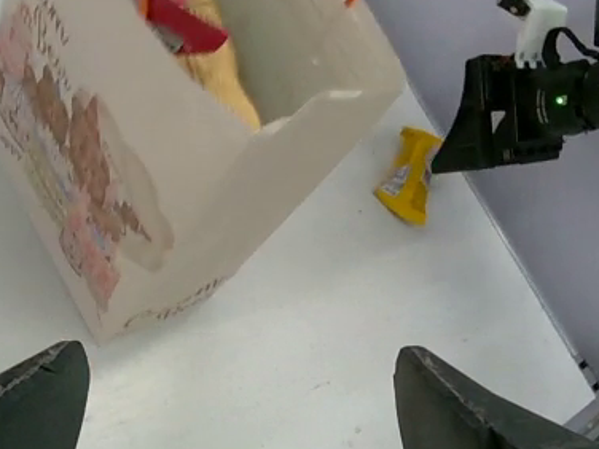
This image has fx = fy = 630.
**Question:** If you measured from the camera, would the paper bag at pixel <161, 121> or the point at <485, 441> be closer? Reply in plain English.
**Answer:** The point at <485, 441> sits closer.

**Question:** Given the point at <171, 129> and the point at <309, 75>, return the one closer to the camera. Reply in plain English.
**Answer:** Going with the point at <171, 129>.

**Question:** How far does the camera sit from the point at <219, 115>? (Unit: m) A rough figure will do. Reply in plain English.
**Answer:** The depth is 0.27 m.

**Question:** How much distance separates the camera from the point at <97, 174>? (Unit: m) A rough figure will do. Reply in plain English.
**Answer:** 0.37 m from the camera.

**Question:** Along the viewing direction, how far away is the point at <593, 222>? (Unit: m) A rough figure will do. Reply in plain English.
**Answer:** Maybe 0.75 m.

**Question:** What distance is there between the point at <593, 222> and the paper bag at pixel <161, 121>? (Unit: m) A rough figure will do. Reply in plain English.
**Answer:** Around 0.61 m.

**Question:** what is distance between the point at <485, 441> and the point at <171, 129>
(Unit: m) A rough figure will do. Reply in plain English.
**Answer:** Around 0.23 m, point to point.

